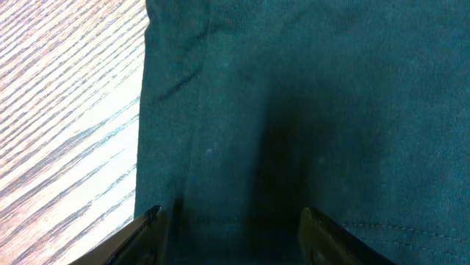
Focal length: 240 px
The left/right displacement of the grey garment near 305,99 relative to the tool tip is 3.3 centimetres to the right.
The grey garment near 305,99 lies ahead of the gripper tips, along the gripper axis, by 3.2 centimetres.
